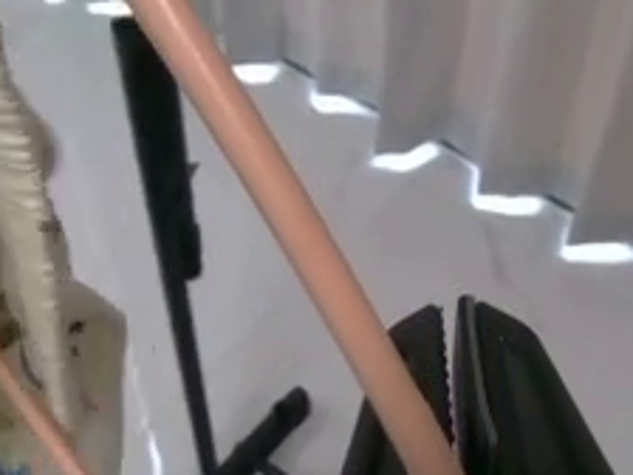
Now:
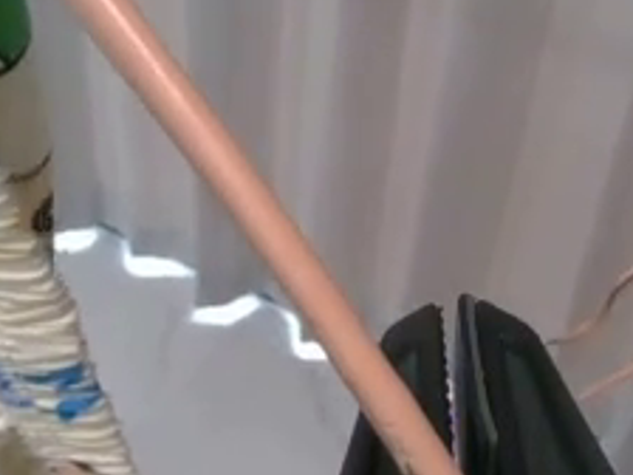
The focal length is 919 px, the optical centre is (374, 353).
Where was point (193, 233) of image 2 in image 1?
[380, 76]
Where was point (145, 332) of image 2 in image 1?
[321, 175]
